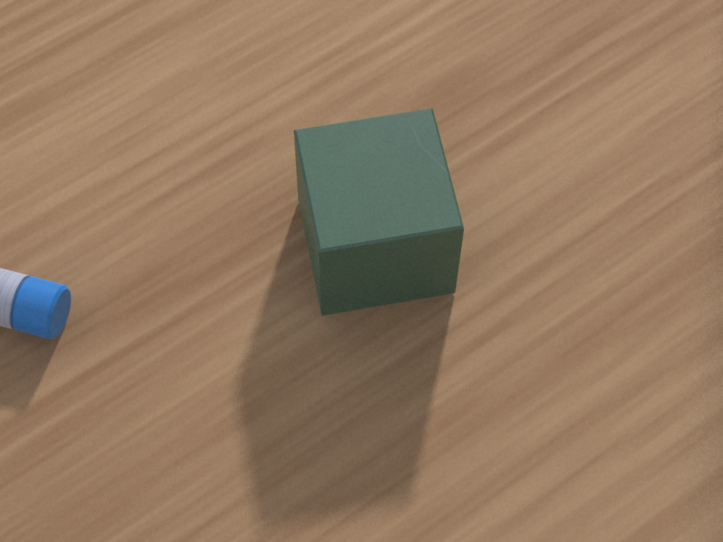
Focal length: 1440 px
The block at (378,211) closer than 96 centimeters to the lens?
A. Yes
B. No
A
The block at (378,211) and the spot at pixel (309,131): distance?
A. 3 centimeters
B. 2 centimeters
A
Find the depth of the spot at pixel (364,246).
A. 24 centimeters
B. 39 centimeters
B
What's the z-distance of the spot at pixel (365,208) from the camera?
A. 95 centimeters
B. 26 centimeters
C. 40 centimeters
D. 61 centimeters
C
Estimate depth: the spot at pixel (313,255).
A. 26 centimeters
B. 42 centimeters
B
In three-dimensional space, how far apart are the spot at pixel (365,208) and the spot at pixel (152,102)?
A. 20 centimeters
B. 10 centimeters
B
